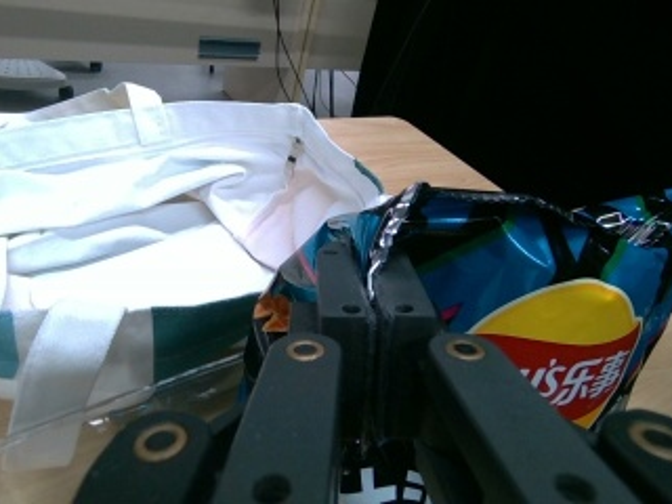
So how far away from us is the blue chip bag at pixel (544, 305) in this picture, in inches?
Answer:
4.8 inches.
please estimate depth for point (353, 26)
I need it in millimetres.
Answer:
1612 millimetres.
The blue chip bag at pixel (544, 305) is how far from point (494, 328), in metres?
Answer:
0.014 metres.
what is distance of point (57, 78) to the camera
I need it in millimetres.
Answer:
1570 millimetres.
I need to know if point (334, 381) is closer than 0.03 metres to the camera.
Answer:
No.
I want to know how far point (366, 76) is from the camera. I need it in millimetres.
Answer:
1520 millimetres.
